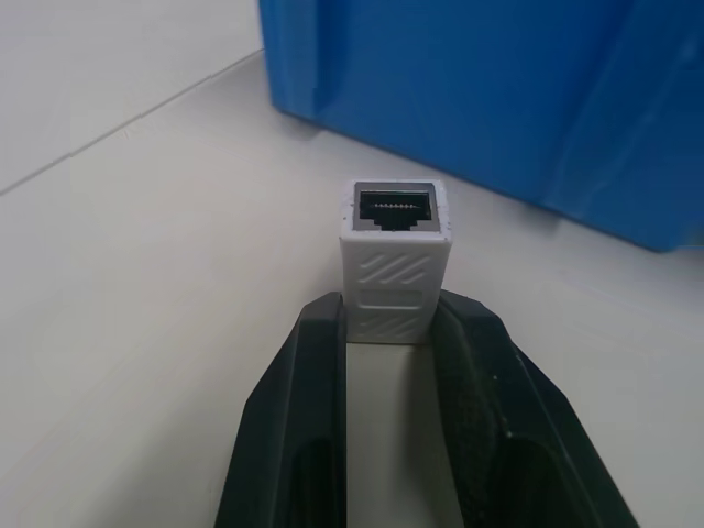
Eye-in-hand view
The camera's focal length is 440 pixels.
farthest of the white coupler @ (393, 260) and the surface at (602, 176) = surface at (602, 176)
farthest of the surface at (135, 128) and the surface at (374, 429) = surface at (135, 128)
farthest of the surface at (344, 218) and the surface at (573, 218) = surface at (573, 218)
